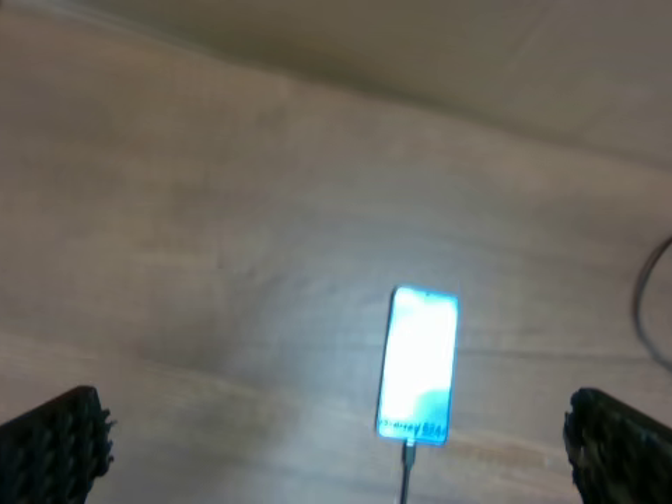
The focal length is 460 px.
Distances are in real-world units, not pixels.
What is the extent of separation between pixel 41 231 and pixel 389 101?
0.435m

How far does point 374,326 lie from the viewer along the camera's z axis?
50.4 centimetres

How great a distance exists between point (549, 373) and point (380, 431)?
0.682 ft

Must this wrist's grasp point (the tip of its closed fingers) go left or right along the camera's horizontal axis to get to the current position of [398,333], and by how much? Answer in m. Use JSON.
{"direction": "right", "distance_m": 0.071}

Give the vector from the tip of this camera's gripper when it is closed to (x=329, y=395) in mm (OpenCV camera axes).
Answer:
(-3, 117, 384)

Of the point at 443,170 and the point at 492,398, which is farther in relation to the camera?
the point at 443,170

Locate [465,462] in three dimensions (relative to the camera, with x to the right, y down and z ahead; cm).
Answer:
(13.7, 22.3, 48.1)

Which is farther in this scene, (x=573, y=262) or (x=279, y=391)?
(x=573, y=262)

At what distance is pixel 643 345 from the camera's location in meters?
0.544

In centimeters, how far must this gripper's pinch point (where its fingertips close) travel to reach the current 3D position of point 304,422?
40.1

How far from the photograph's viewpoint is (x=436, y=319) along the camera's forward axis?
1.670 feet

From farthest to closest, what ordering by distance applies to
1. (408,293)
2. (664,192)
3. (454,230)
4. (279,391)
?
1. (664,192)
2. (454,230)
3. (408,293)
4. (279,391)

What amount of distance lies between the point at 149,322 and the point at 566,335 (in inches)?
18.47

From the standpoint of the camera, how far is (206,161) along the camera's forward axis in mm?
528

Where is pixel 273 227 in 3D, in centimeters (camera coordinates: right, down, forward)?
(-7.1, -2.8, 51.8)

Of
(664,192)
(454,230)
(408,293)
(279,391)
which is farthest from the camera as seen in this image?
(664,192)

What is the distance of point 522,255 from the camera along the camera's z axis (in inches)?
21.75

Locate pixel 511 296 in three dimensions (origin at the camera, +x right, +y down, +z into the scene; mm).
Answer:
(206, 52, 537)

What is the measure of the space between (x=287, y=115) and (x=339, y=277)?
211 millimetres

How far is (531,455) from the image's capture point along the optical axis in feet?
1.616

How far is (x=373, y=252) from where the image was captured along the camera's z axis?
52.7 cm

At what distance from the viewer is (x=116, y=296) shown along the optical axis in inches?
18.69

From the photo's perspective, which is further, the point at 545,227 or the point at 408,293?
the point at 545,227

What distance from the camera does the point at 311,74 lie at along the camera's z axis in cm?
57.4

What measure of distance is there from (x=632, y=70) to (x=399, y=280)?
327 millimetres

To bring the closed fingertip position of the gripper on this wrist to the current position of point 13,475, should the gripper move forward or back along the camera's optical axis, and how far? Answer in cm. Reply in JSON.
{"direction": "back", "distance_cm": 2.6}

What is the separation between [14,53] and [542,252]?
2.223 feet
